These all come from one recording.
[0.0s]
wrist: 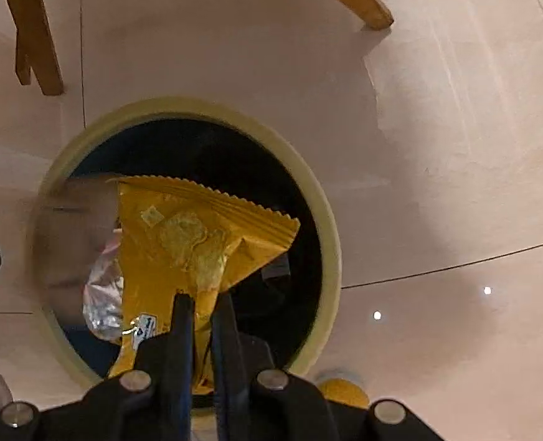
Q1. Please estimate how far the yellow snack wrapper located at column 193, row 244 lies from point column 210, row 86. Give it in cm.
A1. 42.8

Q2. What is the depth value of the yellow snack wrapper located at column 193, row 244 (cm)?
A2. 11.7

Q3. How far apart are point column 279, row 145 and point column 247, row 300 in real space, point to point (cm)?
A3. 24.5

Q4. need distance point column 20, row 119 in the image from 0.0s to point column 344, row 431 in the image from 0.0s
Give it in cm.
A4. 67.7

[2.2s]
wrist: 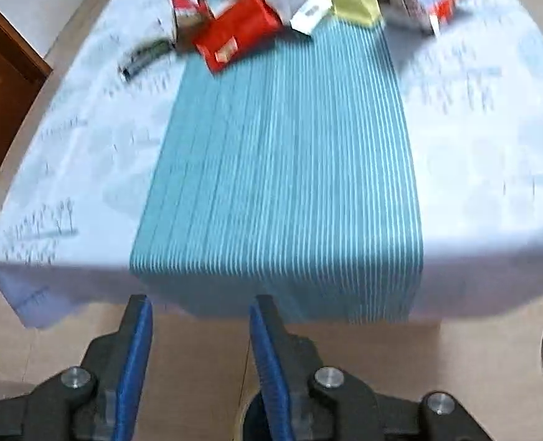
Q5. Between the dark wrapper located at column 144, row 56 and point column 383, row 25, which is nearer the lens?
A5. point column 383, row 25

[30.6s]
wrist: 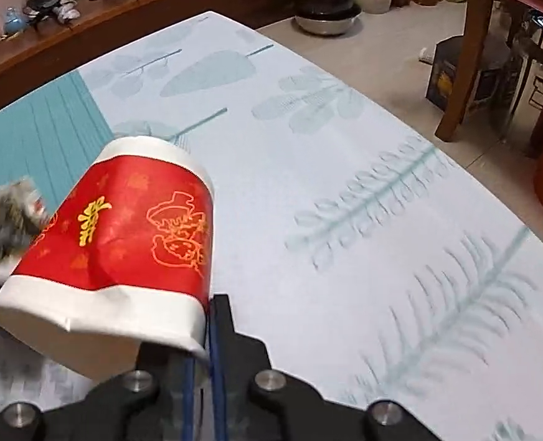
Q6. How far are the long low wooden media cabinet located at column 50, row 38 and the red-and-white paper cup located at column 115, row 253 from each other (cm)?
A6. 151.2

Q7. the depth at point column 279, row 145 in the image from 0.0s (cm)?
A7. 23.9

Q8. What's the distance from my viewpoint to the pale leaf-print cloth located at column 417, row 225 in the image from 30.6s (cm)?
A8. 21.0

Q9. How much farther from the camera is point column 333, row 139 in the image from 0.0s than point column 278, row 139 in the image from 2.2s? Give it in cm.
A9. 15.8

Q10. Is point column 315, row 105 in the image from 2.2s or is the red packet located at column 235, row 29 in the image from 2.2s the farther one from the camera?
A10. red packet located at column 235, row 29 in the image from 2.2s

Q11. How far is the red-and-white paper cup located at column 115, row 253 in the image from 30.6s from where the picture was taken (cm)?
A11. 10.0

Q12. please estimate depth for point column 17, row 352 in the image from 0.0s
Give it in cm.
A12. 53.1

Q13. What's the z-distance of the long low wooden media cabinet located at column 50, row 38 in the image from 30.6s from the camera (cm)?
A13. 117.0

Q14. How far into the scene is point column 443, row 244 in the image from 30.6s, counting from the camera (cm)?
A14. 20.2

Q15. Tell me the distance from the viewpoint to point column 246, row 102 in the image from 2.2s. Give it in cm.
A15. 35.2

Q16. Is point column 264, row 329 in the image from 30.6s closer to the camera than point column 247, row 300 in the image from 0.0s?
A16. Yep

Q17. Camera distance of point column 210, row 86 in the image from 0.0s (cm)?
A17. 49.5

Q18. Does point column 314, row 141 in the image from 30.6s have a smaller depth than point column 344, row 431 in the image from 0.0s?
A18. Nope

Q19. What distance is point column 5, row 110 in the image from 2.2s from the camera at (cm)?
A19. 189.2

